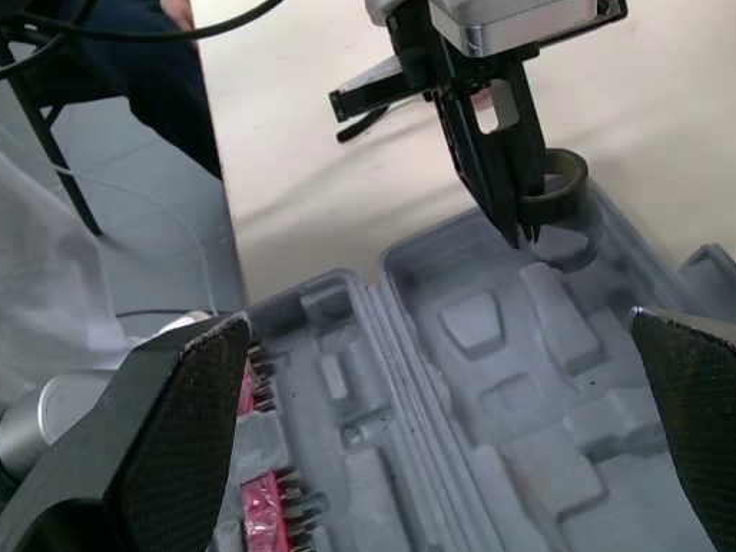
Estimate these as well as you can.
farther one between the spot at (461, 514) and the spot at (655, 168)	The spot at (655, 168)
the spot at (655, 168) distance from the spot at (639, 105)	0.053 metres
lens-to-spot at (639, 105) distance	0.326 metres
range to the spot at (493, 439)	0.235 metres
greater camera distance (the spot at (491, 293), the spot at (464, 145))	The spot at (491, 293)
the spot at (448, 117) observed depth	0.228 metres
real distance the spot at (448, 117) to the spot at (491, 293)	0.092 metres
distance between the spot at (464, 145) and the spot at (461, 514)	0.144 metres
